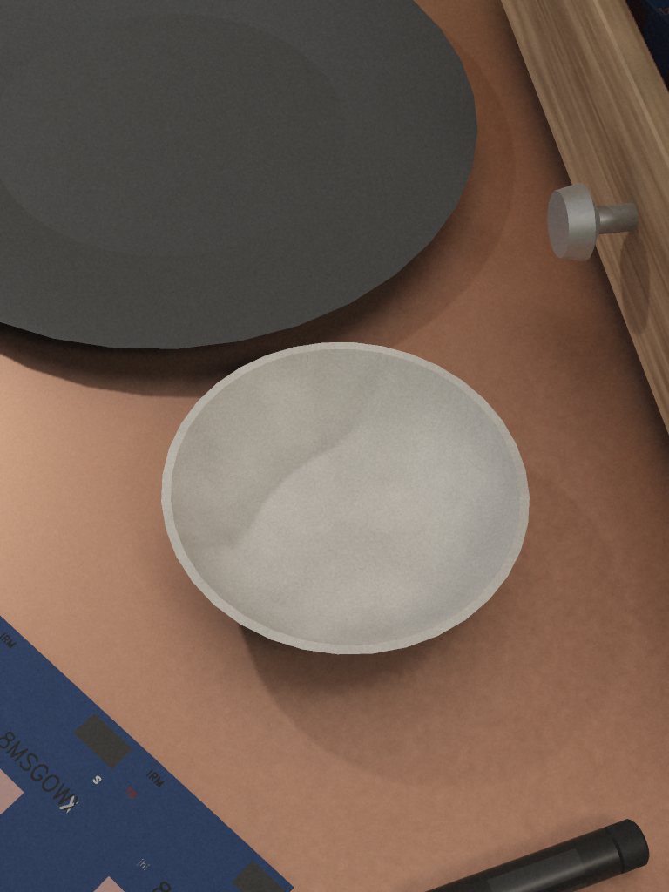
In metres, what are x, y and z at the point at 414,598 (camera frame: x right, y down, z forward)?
(0.026, 0.049, 0.411)

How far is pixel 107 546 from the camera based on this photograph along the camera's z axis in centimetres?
42.5

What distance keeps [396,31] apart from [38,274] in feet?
0.662

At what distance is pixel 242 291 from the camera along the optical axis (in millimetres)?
475

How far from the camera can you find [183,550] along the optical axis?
0.394 metres

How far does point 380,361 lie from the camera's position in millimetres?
443

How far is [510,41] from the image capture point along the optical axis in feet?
1.906

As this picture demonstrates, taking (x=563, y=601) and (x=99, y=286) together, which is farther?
(x=99, y=286)

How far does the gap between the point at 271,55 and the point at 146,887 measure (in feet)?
1.197

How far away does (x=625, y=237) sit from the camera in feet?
1.533

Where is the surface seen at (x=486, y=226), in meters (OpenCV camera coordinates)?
(0.062, -0.089, 0.515)

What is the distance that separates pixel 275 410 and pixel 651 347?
5.38 inches

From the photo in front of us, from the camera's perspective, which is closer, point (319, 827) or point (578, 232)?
point (319, 827)

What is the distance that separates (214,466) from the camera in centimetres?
42.8

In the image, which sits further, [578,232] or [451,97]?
[451,97]

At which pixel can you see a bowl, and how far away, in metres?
(345, 498), 0.435 metres

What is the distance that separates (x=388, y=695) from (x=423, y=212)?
0.198 metres

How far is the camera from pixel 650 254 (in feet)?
1.463
